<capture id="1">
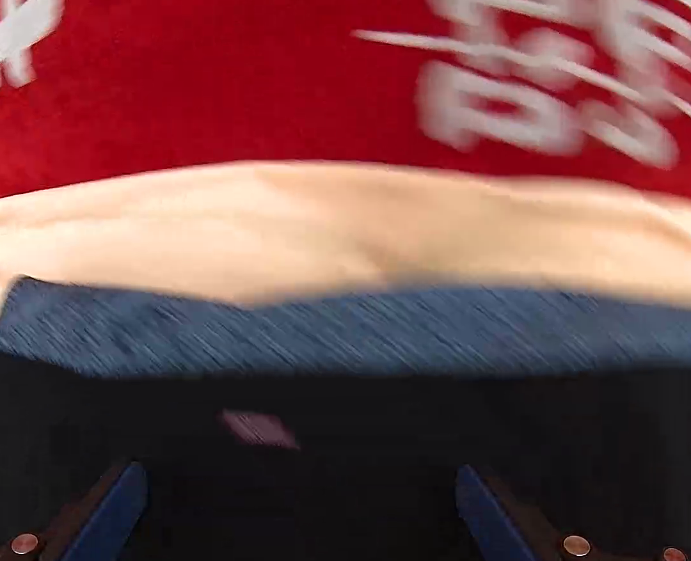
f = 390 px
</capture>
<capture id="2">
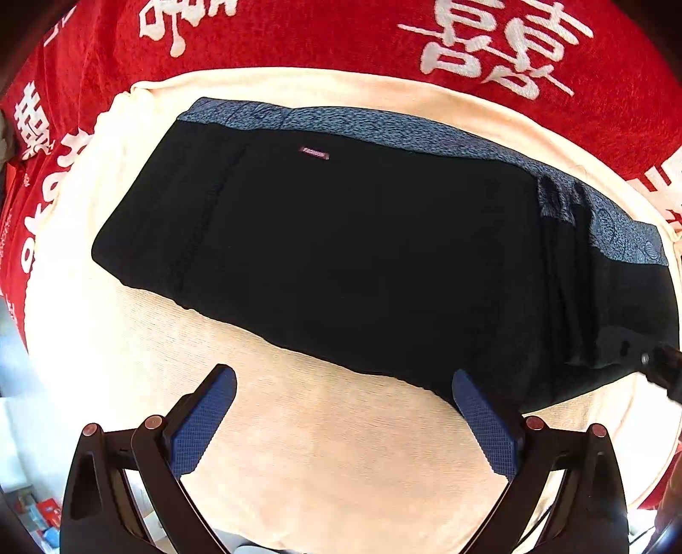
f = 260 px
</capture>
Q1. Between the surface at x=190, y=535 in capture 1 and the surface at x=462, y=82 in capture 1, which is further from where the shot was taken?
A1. the surface at x=462, y=82 in capture 1

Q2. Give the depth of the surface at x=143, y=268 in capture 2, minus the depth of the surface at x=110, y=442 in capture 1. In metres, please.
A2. 0.052 metres

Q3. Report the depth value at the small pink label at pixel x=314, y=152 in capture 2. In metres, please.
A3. 0.179 metres

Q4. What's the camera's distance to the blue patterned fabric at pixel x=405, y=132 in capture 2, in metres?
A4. 0.180 metres

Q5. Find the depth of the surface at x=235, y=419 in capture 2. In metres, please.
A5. 0.160 metres

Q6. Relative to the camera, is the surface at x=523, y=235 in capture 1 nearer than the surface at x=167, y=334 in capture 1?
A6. no

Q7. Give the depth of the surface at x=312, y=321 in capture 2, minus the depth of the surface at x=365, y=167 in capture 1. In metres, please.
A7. -0.031 metres

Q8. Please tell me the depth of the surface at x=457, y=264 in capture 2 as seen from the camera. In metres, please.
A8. 0.156 metres

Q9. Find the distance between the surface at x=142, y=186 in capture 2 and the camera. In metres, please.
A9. 0.184 metres

